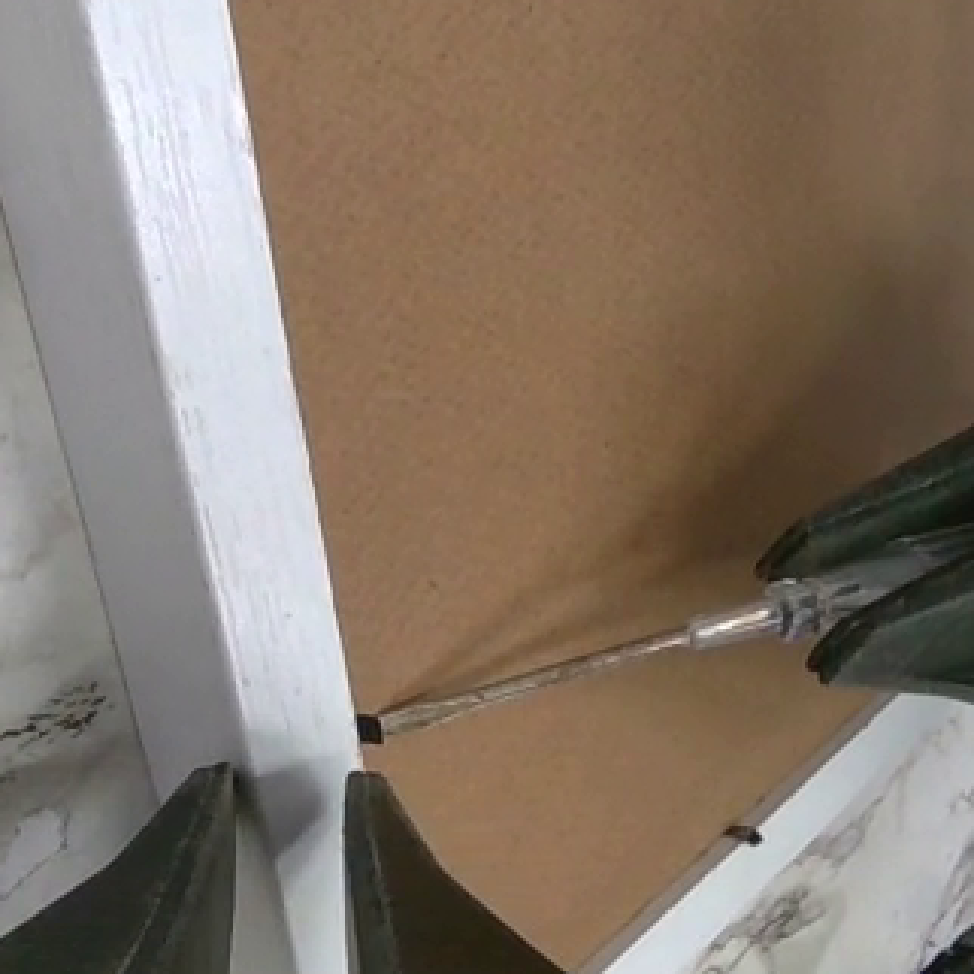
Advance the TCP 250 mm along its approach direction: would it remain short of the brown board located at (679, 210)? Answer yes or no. no
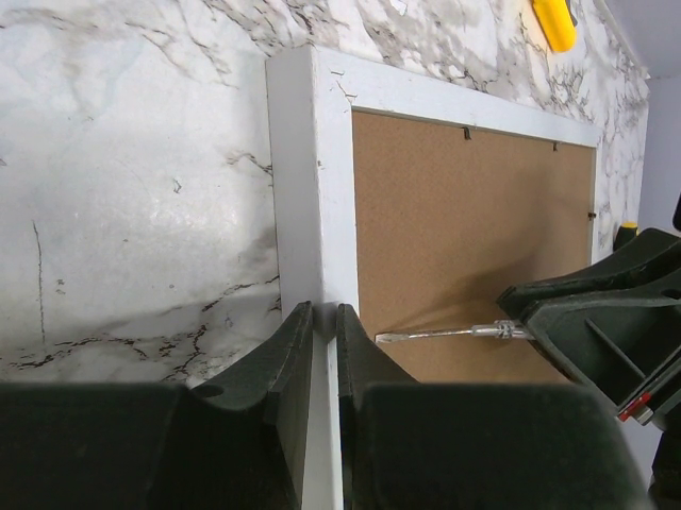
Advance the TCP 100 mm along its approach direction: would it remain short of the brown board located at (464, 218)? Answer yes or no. no
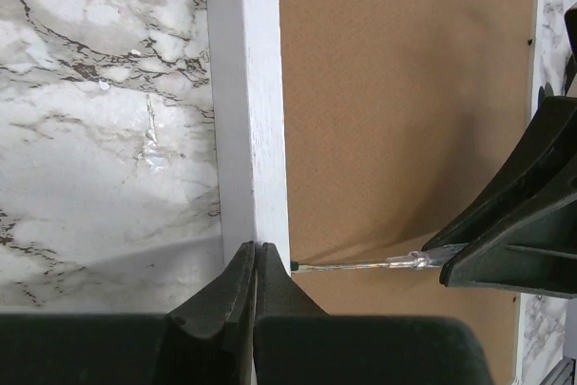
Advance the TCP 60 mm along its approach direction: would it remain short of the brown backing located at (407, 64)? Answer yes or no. yes
